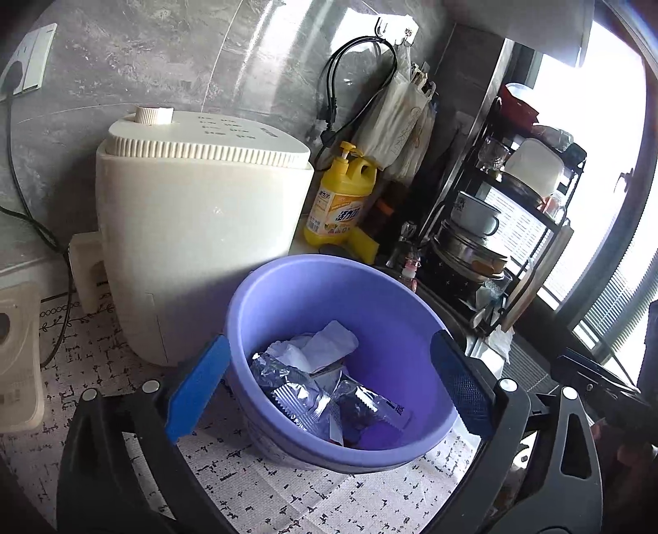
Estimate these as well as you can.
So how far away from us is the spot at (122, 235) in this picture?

Close to 5.3 in.

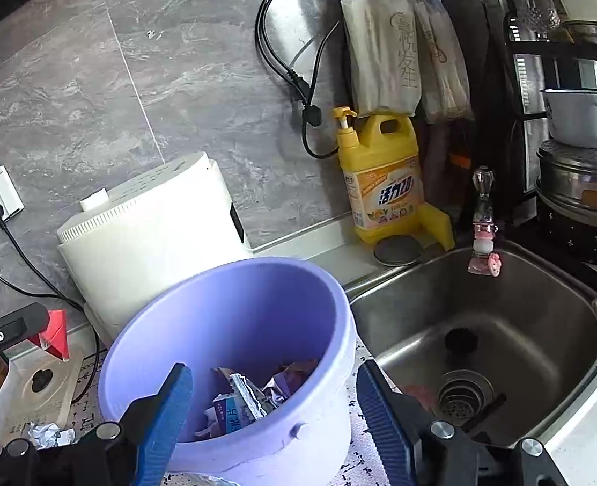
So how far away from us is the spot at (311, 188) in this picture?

Close to 22.6 in.

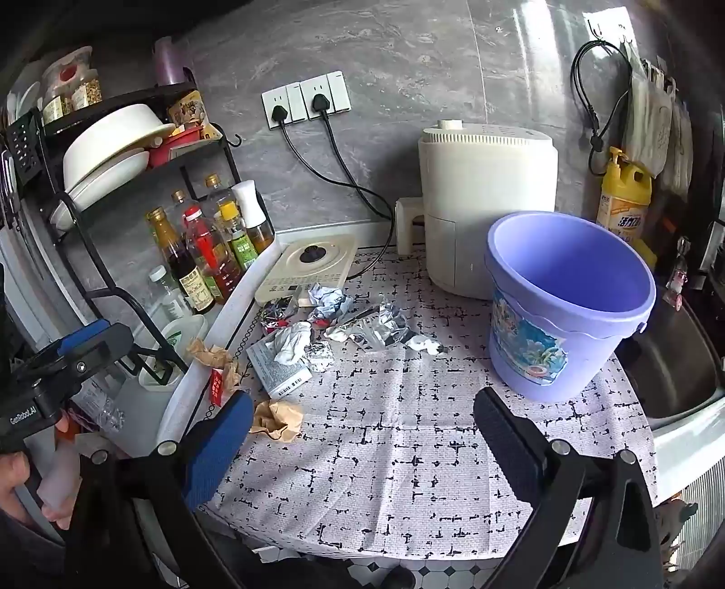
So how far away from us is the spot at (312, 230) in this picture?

Close to 24.6 in.

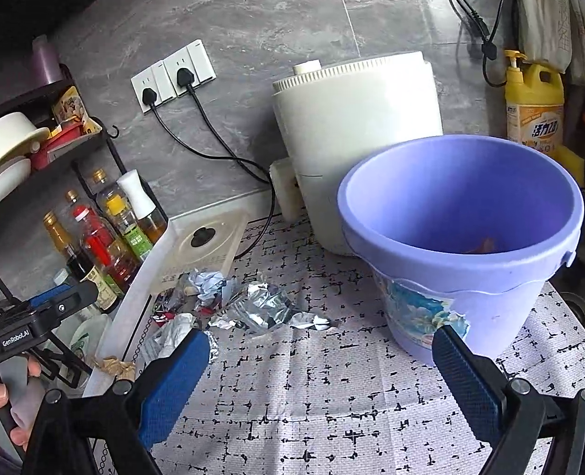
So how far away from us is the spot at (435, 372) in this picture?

Close to 8.7 in.

